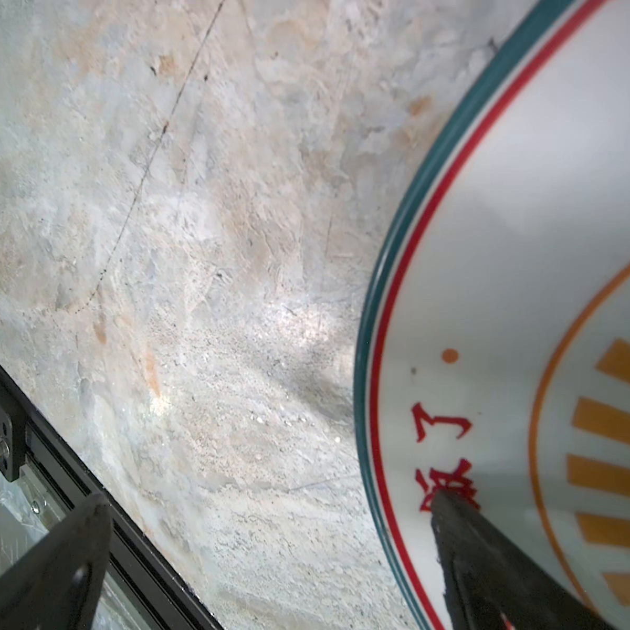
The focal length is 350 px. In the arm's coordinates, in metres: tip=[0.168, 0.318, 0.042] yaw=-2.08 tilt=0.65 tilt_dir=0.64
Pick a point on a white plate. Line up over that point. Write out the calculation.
White plate: at (557, 353)
Where the gripper would land: (323, 445)
Error right in the picture ≈ 0.057 m
Error up in the picture ≈ 0.043 m
Picture right, in the arm's axes = (cos(yaw), sin(yaw)) = (cos(-2.08), sin(-2.08)) = (-0.487, -0.873)
Picture up, in the arm's axes = (-sin(yaw), cos(yaw)) = (0.873, -0.487)
Move = error right × picture right + error up × picture up = 0.057 × (-0.487, -0.873) + 0.043 × (0.873, -0.487) = (0.010, -0.071) m
Target = tip + move = (0.168, 0.318) + (0.010, -0.071) = (0.178, 0.247) m
Length of the move = √(0.010² + (-0.071)²) = 0.072 m
Already lined up (within 0.02 m)? 0.072 ≥ 0.02, so no
